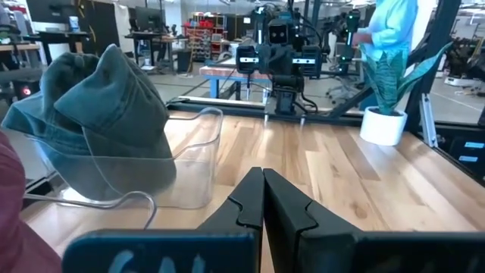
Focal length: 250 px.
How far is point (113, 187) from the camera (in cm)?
36.2
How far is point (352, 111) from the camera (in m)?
0.725
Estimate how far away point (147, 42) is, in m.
4.088
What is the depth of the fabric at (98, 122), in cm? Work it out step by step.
Real size ≈ 22.4 cm
Opposite edges: (45, 72), (166, 187)
Size in the image = √((166 - 45)² + (187 - 72)²) = 167 px
Distance from the camera = focal length · real size / size in the image = 250 · 22.4 / 167 = 33.5 cm
